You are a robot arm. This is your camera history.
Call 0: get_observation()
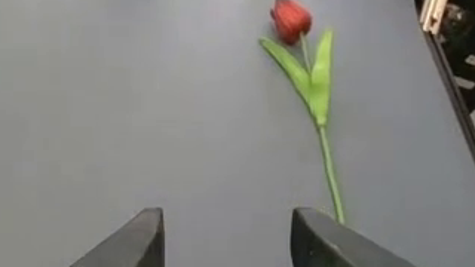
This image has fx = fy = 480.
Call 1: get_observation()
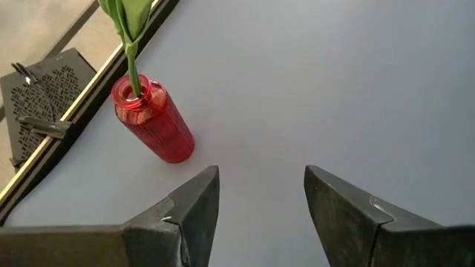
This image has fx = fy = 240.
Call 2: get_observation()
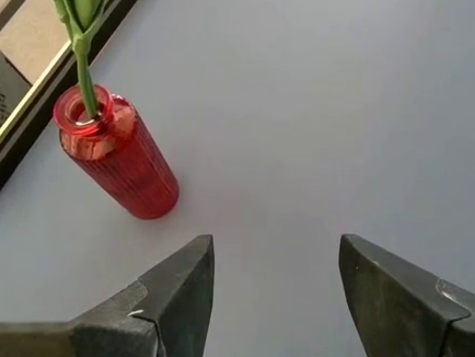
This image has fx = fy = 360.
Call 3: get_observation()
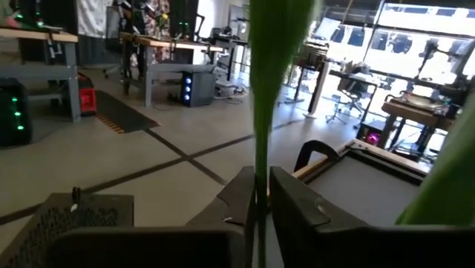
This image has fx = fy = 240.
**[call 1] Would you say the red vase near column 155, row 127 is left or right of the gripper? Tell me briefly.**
Going by the photo, left.

